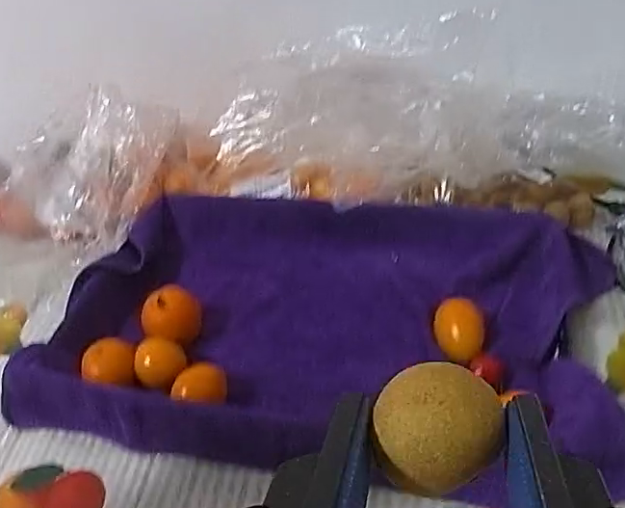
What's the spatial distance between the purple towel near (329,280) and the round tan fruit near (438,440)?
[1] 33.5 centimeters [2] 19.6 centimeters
1

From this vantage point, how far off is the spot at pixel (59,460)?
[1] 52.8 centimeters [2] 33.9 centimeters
2

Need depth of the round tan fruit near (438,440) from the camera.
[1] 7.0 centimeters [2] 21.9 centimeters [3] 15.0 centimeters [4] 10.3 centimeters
4

